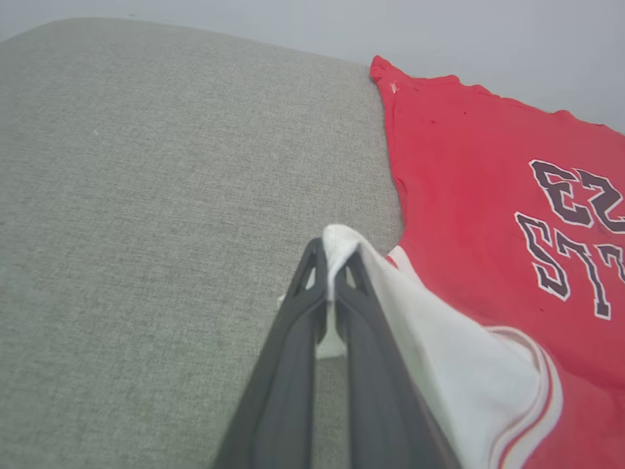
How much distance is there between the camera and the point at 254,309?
0.170m

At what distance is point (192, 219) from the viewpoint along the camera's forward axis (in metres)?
0.196

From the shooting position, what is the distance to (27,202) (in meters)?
0.192

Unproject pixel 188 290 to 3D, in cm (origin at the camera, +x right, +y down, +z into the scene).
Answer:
(-6.4, 2.9, 17.1)

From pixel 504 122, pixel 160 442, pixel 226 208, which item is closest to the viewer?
pixel 160 442

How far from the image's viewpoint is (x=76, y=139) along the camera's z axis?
227 mm

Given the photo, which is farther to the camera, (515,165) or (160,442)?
(515,165)

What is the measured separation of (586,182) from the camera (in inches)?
10.94

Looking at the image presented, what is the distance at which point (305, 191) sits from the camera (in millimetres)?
219

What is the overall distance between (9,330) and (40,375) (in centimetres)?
2.8

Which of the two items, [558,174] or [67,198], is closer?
[67,198]

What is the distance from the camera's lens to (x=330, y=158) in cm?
24.4

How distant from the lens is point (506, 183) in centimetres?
25.5

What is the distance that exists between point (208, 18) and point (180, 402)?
61.8 cm

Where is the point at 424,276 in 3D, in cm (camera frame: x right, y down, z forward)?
(6.5, 2.4, 18.2)

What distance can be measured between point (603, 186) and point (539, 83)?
15.71 inches

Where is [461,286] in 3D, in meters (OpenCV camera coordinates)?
(0.088, 0.031, 0.183)

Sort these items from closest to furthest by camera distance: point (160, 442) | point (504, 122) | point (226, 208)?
point (160, 442) → point (226, 208) → point (504, 122)

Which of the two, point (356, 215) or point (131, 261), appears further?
point (356, 215)

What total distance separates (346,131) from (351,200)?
83 mm

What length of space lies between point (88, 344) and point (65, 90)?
223mm

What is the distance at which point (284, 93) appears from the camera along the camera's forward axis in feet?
0.983

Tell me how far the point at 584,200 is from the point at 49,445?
38.7 cm
